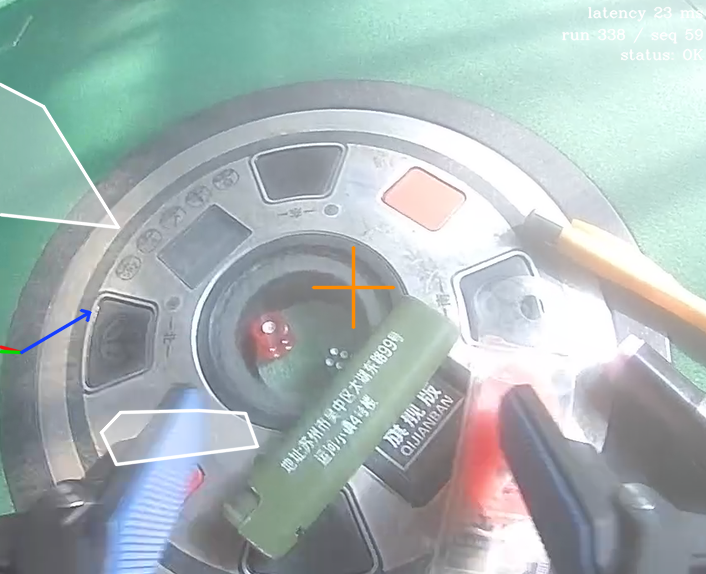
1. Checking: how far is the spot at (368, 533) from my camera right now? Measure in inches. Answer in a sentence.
Measured from the camera, the spot at (368, 533) is 4.8 inches away.
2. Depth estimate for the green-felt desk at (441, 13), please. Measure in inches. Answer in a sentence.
Along the camera's viewing axis, the green-felt desk at (441, 13) is 9.2 inches out.
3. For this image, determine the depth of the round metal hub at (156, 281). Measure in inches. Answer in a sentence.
The distance between the camera and the round metal hub at (156, 281) comes out to 6.5 inches.
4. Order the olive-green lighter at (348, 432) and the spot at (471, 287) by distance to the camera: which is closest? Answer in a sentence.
Of the olive-green lighter at (348, 432) and the spot at (471, 287), the one in front from the camera's view is the olive-green lighter at (348, 432).
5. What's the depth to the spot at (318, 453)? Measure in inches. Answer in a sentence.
Along the camera's viewing axis, the spot at (318, 453) is 4.9 inches out.
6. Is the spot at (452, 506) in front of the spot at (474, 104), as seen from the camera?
yes
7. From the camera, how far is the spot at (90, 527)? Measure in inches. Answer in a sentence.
The spot at (90, 527) lies at roughly 2.7 inches from the camera.
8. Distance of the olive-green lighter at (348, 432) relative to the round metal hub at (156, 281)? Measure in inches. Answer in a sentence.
The real-world distance between the round metal hub at (156, 281) and the olive-green lighter at (348, 432) is approximately 3.4 inches.
